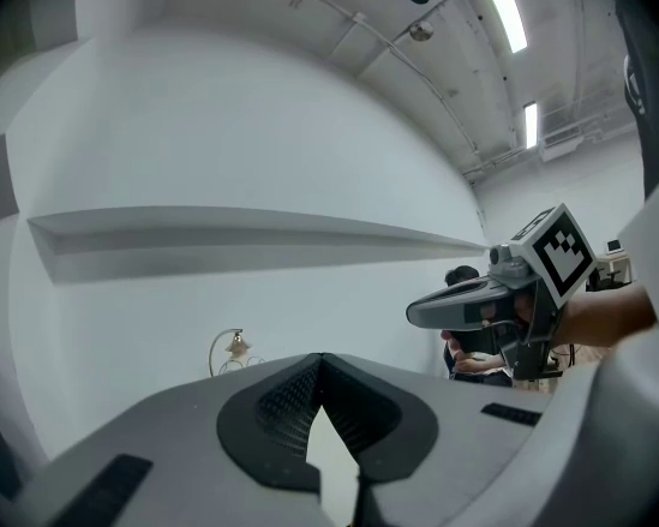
1. From this vantage point, how far off is the surface at <480, 214> in centimeters?
307.7 centimeters
2. Distance of the surface at <411, 282> from the lens in centimeters?
109.3 centimeters
3. What is the Euclidean distance between the surface at <475, 169> and the surface at <390, 225> in centimeters?
364.7 centimeters
4. So how far is the surface at <411, 282> from the surface at <371, 195> in centimeters?
62.3 centimeters
5. Which is closest to the camera between the surface at <292, 108> and the surface at <444, 190>?
the surface at <292, 108>
6. How far into the scene is the surface at <371, 195>, counting from the camera in centimeters?
77.9 centimeters
7. How far is the surface at <475, 169> from where the picture was taken in centimeters?
278.5 centimeters
8. Is distance camera to the surface at <390, 225> smaller than 38 centimeters?
nope
